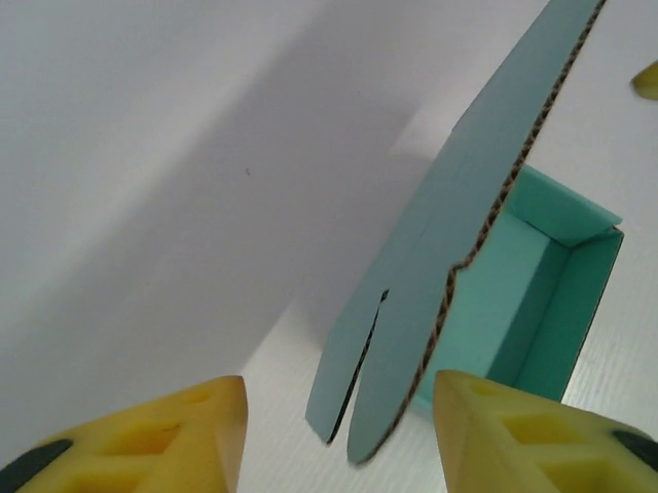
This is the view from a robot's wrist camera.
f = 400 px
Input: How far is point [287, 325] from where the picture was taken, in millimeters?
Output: That's 233 millimeters.
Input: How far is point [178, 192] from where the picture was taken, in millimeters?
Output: That's 254 millimeters.
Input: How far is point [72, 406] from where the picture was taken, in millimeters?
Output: That's 207 millimeters.
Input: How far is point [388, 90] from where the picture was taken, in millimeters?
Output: That's 301 millimeters.
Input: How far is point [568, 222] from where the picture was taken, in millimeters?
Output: That's 249 millimeters.
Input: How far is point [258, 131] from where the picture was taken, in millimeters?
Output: That's 276 millimeters.
